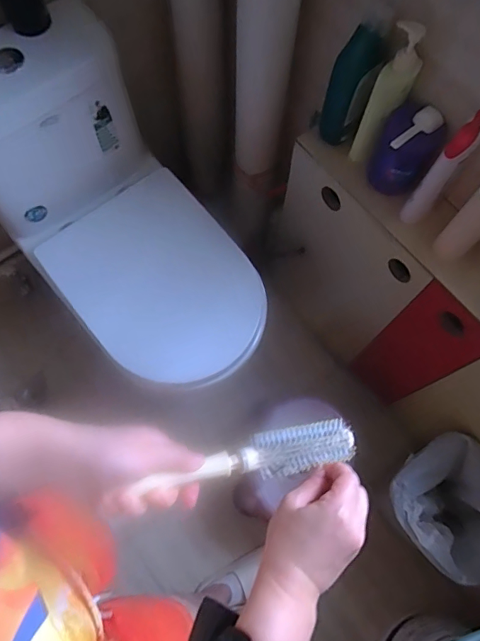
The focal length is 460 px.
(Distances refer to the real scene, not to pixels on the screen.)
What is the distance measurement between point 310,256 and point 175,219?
0.318 m

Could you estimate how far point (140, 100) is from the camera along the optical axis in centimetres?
117.9

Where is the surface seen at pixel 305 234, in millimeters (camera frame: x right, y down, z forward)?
(144, -190, 1003)

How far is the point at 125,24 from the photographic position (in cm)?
99.7

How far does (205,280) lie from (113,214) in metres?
0.246

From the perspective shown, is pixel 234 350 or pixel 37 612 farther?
pixel 234 350

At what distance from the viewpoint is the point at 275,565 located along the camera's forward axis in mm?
334

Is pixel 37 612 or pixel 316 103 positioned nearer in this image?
pixel 37 612

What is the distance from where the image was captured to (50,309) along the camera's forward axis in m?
1.254

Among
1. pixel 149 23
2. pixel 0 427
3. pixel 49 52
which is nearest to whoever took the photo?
pixel 0 427

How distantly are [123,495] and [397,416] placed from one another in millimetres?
974

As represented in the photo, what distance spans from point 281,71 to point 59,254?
59.1 centimetres

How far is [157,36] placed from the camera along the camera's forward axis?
1.056 metres

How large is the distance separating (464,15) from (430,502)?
841mm

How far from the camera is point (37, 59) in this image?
76.8 centimetres

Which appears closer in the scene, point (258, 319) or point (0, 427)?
point (0, 427)

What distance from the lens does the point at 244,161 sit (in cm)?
108.6

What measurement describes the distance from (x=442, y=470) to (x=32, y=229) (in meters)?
0.997

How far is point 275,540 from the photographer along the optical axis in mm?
347

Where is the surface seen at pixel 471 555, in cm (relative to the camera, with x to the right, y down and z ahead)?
(46.4, 47.2, 90.5)

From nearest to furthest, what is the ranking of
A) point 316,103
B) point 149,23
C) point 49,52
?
point 49,52 < point 316,103 < point 149,23

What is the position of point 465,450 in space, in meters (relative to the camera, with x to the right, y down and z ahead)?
(0.474, 0.272, 0.951)

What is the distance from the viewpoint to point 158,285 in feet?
3.119
